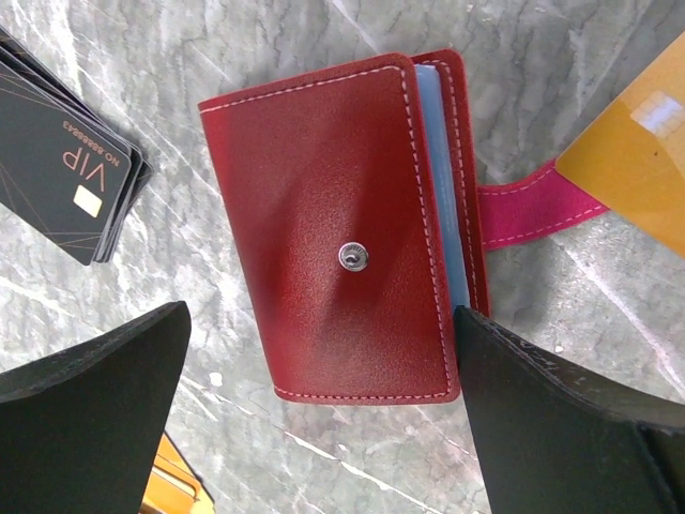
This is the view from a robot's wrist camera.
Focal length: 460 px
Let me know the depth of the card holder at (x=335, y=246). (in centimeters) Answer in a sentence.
Looking through the camera, the card holder at (x=335, y=246) is about 13.6 cm away.

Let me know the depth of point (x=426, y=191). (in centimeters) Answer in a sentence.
Looking through the camera, point (x=426, y=191) is about 12.3 cm away.

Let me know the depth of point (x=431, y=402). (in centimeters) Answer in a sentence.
Looking through the camera, point (x=431, y=402) is about 14.5 cm away.

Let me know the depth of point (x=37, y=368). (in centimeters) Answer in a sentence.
Looking through the camera, point (x=37, y=368) is about 8.8 cm away.

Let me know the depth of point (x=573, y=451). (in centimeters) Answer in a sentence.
Looking through the camera, point (x=573, y=451) is about 7.3 cm away.

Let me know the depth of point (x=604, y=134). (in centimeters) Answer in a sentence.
Looking through the camera, point (x=604, y=134) is about 12.3 cm away.

